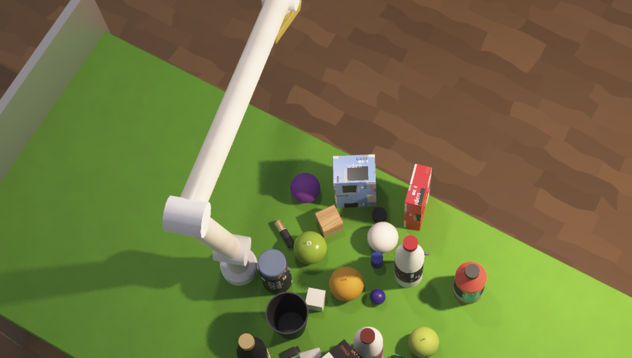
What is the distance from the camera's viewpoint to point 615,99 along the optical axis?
338.4 cm

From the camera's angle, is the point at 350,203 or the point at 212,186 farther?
the point at 350,203

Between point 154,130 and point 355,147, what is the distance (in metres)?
0.84

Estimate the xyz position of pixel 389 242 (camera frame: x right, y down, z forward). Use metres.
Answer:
(0.156, 0.135, 2.509)

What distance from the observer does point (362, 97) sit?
3431mm

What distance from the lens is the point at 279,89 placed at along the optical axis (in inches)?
136.03

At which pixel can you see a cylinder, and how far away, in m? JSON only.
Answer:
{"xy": [376, 260], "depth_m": 2.515}

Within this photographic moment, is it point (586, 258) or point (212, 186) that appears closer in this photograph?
point (212, 186)

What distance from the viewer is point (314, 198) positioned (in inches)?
101.38

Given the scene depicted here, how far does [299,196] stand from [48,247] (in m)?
0.57

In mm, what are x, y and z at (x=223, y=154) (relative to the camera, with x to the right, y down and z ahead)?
(-159, -42, 2043)

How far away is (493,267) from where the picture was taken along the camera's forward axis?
8.320 feet

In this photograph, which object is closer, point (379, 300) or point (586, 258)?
point (379, 300)

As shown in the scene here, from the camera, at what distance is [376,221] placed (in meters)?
2.58

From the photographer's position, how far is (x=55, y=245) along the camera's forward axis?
260.9 cm

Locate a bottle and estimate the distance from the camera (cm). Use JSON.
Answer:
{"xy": [469, 283], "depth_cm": 240.4}

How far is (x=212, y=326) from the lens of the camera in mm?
2525

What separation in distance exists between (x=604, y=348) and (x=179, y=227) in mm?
1009

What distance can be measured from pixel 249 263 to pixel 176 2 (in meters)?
1.29
